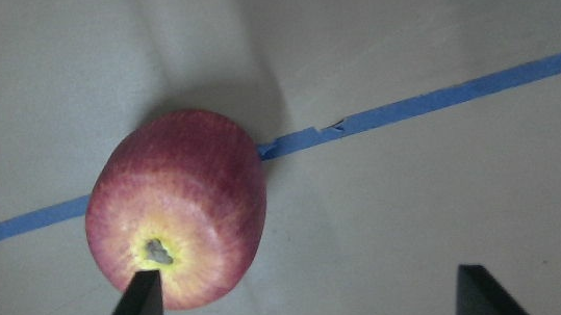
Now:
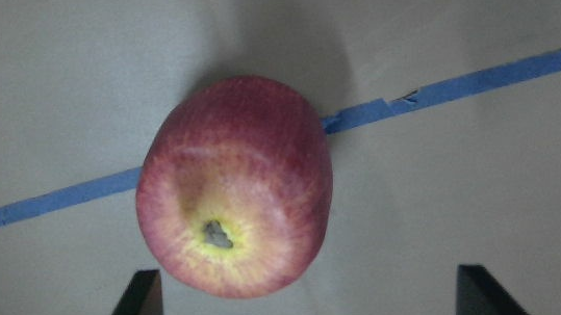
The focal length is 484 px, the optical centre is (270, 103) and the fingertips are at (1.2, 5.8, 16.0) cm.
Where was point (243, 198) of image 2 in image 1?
[179, 218]
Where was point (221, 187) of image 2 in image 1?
[159, 209]
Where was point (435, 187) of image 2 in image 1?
[365, 205]
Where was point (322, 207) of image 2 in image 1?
[252, 225]
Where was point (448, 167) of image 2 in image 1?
[375, 187]
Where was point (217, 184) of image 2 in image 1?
[155, 206]
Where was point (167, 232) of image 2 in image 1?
[113, 250]
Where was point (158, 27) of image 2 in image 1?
[110, 66]
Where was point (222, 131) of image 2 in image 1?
[160, 159]
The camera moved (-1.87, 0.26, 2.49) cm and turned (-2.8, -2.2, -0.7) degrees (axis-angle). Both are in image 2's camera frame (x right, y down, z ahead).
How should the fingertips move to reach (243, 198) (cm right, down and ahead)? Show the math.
In image 1: (179, 218)
Lens distortion: small
With the camera's turn undone = (179, 218) rotated by (2.8, 2.2, 0.7) degrees = (198, 192)
Disparity in x = 198 - 243 = -45 px
Pixels from centre = 198 - 270 = -72 px
Depth = (focal length × move right - pixels from centre × move ahead) / disparity = (484 × (-1.87) - (-72) × 2.49) / (-45) = (-905.08 - (-179.28)) / (-45) = -725.8 / (-45) = 16.1 cm
Right of the camera = (x - centre x) × depth / focal length = (243 - 270) × 16.1 / 484 = -0.9 cm
Down from the camera = (y - centre y) × depth / focal length = (198 - 103) × 16.1 / 484 = 3.2 cm
From the fingertips = (right, down, depth) - fingertips = (-0.9, 3.2, 16.1) - (1.2, 5.8, 16.0) = (-2.1, -2.6, 0.1) cm
Would the fingertips close on that exact spot? no
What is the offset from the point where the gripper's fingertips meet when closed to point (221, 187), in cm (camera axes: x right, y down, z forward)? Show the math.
In image 1: (159, 209)
Lens distortion: small
With the camera's turn undone = (159, 209) rotated by (2.8, 2.2, 0.7) degrees = (178, 182)
Disparity in x = 178 - 221 = -43 px
Pixels from centre = 178 - 270 = -92 px
Depth = (focal length × move right - pixels from centre × move ahead) / disparity = (484 × (-1.87) - (-92) × 2.49) / (-43) = (-905.08 - (-229.08)) / (-43) = -676 / (-43) = 15.7 cm
Right of the camera = (x - centre x) × depth / focal length = (221 - 270) × 15.7 / 484 = -1.6 cm
Down from the camera = (y - centre y) × depth / focal length = (187 - 103) × 15.7 / 484 = 2.7 cm
From the fingertips = (right, down, depth) - fingertips = (-1.6, 2.7, 15.7) - (1.2, 5.8, 16.0) = (-2.8, -3.1, -0.3) cm
Would the fingertips close on that exact spot? no
